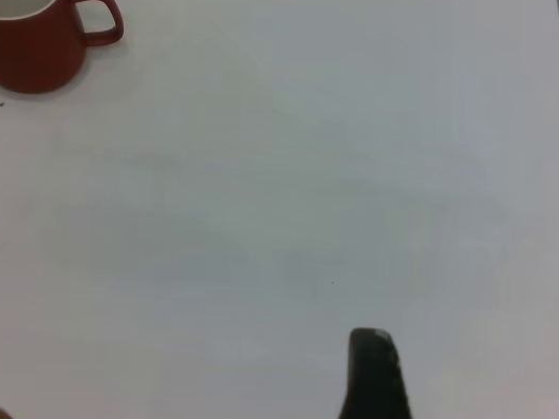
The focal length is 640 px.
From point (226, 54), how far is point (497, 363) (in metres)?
0.36

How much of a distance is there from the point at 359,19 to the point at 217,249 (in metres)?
0.29

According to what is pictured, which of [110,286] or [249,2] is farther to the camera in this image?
[249,2]

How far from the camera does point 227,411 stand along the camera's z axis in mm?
448

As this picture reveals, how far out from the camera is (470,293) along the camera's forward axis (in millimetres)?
507

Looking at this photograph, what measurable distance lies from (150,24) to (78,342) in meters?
0.32

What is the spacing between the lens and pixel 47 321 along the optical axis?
1.532ft

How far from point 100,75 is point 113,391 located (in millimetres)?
285

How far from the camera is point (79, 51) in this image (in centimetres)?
56.0

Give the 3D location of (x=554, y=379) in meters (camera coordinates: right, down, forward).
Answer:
(0.200, 0.124, 0.480)

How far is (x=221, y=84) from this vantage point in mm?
588

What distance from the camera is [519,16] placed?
66.5 cm

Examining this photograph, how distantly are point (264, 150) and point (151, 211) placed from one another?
0.368 ft

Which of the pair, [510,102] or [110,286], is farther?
[510,102]

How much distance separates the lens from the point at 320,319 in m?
0.49

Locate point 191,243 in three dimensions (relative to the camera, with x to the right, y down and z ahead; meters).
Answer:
(-0.069, 0.027, 0.507)

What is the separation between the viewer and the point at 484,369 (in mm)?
479

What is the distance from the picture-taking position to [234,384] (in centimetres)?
45.7

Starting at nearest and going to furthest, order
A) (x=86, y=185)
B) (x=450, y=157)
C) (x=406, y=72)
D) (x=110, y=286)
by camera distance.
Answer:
(x=110, y=286) → (x=86, y=185) → (x=450, y=157) → (x=406, y=72)

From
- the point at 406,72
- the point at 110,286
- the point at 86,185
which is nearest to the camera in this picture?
the point at 110,286

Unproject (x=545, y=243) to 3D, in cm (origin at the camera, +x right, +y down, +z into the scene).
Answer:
(21.8, 2.8, 53.6)

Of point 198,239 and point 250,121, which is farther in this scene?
point 250,121

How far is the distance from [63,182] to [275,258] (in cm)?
18.4
